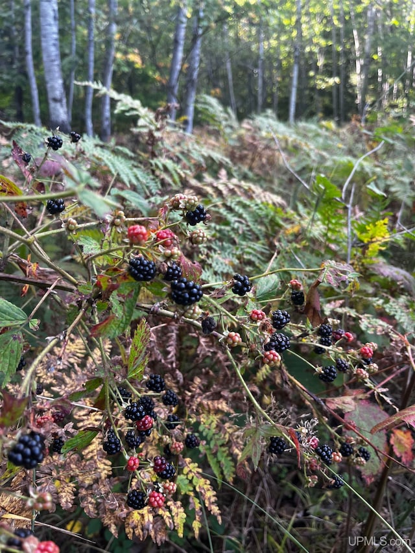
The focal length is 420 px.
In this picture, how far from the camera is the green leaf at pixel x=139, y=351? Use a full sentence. Measured from the camera, the green leaf at pixel x=139, y=351 is 13.1 inches away.
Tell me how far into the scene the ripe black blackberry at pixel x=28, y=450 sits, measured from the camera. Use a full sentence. Looking through the camera, the ripe black blackberry at pixel x=28, y=450 is about 9.3 inches away.
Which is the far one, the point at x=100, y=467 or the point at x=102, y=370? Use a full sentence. Comparing the point at x=100, y=467 with the point at x=102, y=370, the object at greater depth is the point at x=100, y=467.
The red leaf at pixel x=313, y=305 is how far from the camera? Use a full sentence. Along the camera's viewing axis, the red leaf at pixel x=313, y=305 is 14.5 inches out.
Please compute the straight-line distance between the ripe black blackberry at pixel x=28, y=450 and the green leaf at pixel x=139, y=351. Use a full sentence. The ripe black blackberry at pixel x=28, y=450 and the green leaf at pixel x=139, y=351 sit about 4.4 inches from each other.
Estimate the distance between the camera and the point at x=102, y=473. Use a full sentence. Along the camera's viewing axis, the point at x=102, y=473 is 15.7 inches out.
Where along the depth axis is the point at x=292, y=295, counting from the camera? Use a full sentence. The camera sees the point at x=292, y=295 at a depth of 15.3 inches.
